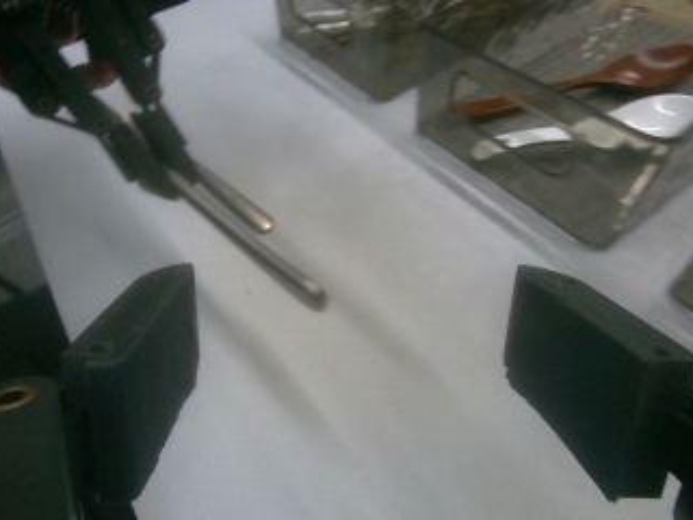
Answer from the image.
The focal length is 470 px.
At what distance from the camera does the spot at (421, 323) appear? 246 mm.
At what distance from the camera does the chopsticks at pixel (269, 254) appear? 269 mm.
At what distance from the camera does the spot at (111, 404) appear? 63 mm.
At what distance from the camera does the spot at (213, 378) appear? 231 mm.
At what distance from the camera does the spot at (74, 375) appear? 62 mm.
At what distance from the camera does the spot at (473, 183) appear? 305 mm.
